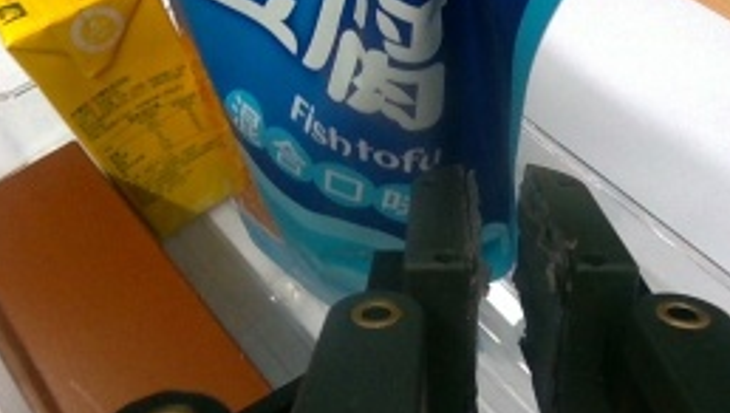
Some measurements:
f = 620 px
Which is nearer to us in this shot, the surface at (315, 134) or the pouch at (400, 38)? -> The pouch at (400, 38).
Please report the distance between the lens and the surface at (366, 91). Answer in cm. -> 11.7 centimetres.
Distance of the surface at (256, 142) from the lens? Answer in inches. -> 6.1 inches.
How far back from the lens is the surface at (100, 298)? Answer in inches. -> 7.2 inches.
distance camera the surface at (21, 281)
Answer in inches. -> 7.3 inches.
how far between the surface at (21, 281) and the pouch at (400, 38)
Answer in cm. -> 14.1 centimetres.
